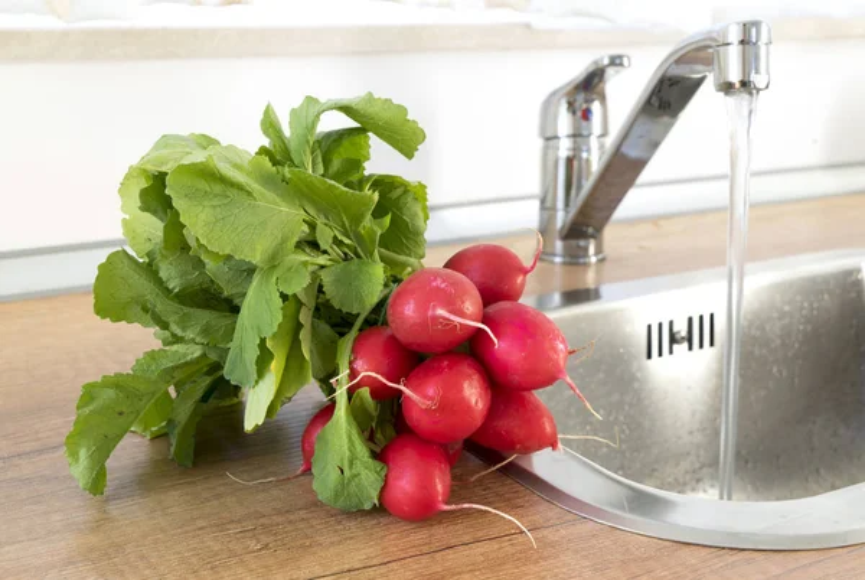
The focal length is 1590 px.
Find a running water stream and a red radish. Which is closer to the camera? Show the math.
Running water stream: at (735, 273), depth ≈ 88.5 cm
Red radish: at (421, 481), depth ≈ 65.9 cm
Comparison: 65.9 < 88.5
Answer: red radish
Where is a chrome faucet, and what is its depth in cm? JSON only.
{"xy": [637, 139], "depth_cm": 96.1}
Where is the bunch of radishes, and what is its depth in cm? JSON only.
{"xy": [457, 374], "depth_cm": 65.9}
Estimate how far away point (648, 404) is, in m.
0.973
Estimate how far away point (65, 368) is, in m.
0.873
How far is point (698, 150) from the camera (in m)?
1.342
